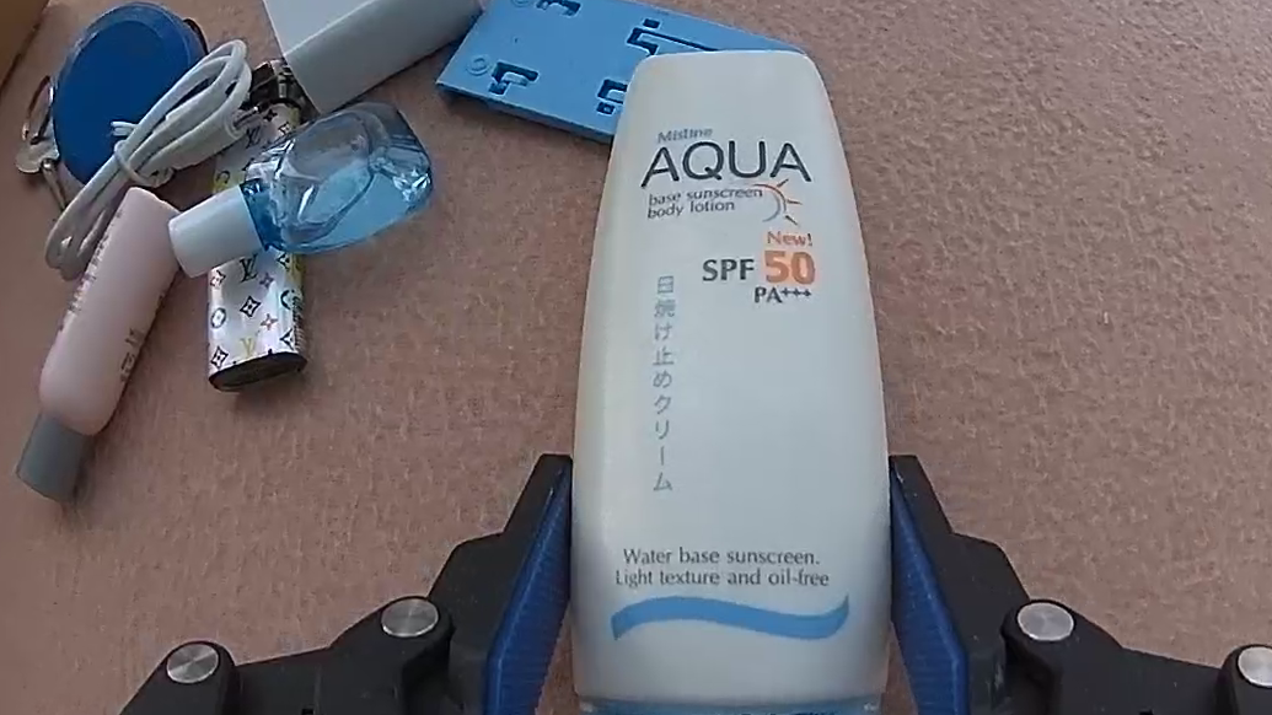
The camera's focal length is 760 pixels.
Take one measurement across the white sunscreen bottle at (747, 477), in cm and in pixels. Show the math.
Physical size: about 4.5 cm
Opposite edges: (574, 477), (886, 477)
Size in the image = 886 - 574 = 312 px
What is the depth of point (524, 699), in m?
0.074
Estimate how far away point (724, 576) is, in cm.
9.4
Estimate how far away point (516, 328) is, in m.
0.138
